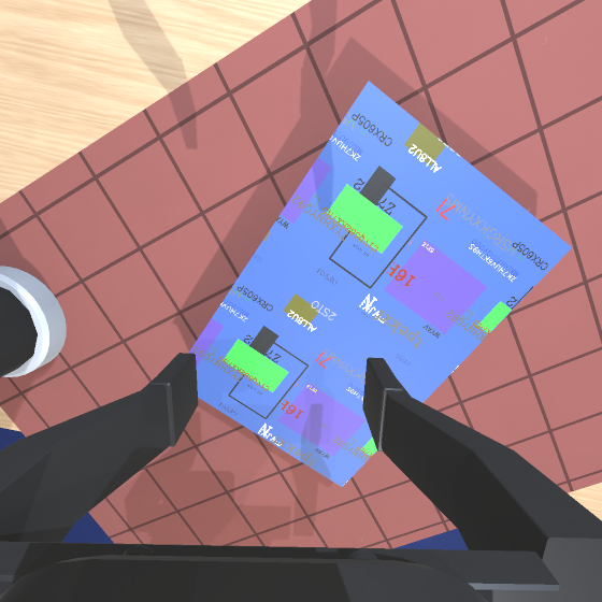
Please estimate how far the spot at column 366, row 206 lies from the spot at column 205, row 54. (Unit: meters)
It comes to 0.147 m.
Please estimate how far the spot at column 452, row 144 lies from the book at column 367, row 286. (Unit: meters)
It comes to 0.113 m.
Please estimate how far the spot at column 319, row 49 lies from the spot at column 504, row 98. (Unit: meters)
It comes to 0.124 m.
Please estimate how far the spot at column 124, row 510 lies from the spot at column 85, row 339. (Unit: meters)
It comes to 0.183 m.
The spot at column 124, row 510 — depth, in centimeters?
It's roughly 31.1 cm from the lens.
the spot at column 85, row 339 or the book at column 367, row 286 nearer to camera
The nearer one is the book at column 367, row 286.
